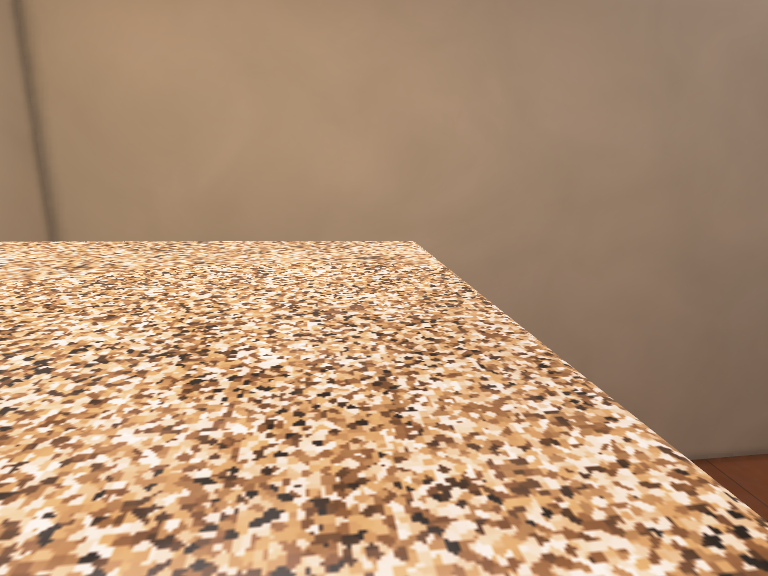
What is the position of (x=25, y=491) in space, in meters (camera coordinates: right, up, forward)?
(-0.100, -0.057, 0.136)

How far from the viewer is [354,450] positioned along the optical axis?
0.16 meters

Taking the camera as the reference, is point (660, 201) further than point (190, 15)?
Yes

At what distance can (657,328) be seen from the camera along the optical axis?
1542 millimetres

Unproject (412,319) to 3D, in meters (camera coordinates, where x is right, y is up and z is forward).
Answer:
(0.017, -0.019, 0.288)

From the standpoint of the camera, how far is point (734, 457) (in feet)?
5.67

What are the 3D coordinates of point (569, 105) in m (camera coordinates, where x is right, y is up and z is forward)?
(0.502, 0.494, 1.312)

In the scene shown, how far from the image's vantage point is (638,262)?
1470 mm

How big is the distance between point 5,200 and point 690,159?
5.702 feet

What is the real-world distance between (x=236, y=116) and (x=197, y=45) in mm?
174

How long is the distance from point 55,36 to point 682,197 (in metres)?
1.69

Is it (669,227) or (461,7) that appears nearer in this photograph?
(461,7)

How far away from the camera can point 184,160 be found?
119.9 centimetres

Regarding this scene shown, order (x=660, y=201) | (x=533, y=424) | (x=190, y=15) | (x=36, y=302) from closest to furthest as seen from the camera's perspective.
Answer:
1. (x=533, y=424)
2. (x=36, y=302)
3. (x=190, y=15)
4. (x=660, y=201)

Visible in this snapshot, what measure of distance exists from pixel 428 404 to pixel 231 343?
0.364 feet

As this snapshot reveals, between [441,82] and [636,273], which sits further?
[636,273]

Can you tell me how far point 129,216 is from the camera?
121.3 cm

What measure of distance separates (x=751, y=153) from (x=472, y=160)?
858mm

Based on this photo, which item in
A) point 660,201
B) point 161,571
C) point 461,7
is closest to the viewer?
point 161,571

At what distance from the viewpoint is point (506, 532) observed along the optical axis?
4.93 inches

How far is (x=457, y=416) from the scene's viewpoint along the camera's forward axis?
0.593 ft

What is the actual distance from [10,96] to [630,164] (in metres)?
1.54

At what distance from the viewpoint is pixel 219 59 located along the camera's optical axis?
1153mm
